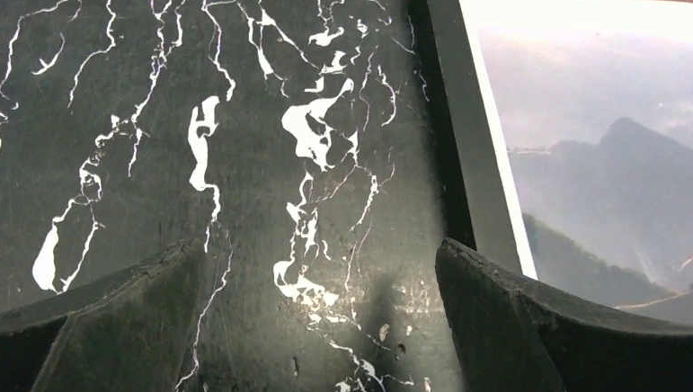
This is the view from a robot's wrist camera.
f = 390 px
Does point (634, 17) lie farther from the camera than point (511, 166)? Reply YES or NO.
YES.
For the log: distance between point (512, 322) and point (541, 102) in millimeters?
Approx. 186 millimeters.
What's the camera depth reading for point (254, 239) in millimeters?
Approx. 174 millimeters.
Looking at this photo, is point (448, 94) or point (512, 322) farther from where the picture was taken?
Point (448, 94).
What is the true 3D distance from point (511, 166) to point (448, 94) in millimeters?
Approx. 54 millimeters.
